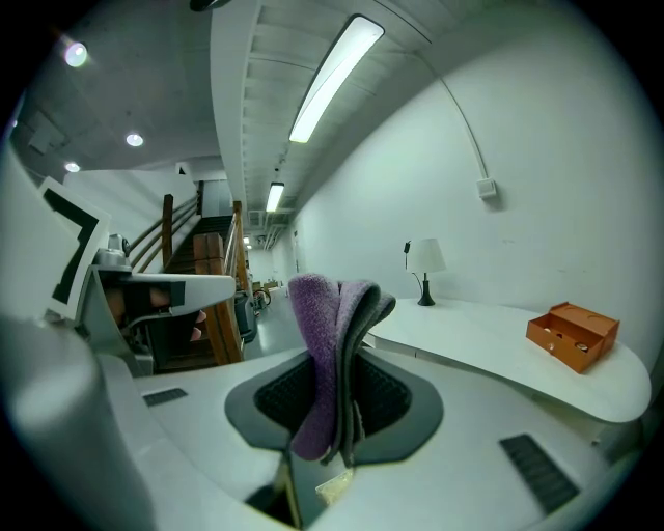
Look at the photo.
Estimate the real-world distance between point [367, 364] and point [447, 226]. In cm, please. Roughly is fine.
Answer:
Roughly 100 cm.
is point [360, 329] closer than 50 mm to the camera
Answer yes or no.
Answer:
no
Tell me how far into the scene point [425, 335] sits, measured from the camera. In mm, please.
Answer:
Around 494 mm.
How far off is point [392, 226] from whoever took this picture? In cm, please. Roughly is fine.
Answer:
Approximately 116 cm.
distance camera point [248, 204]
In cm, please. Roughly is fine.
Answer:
Around 330 cm.
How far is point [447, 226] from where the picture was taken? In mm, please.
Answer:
That's 779 mm.
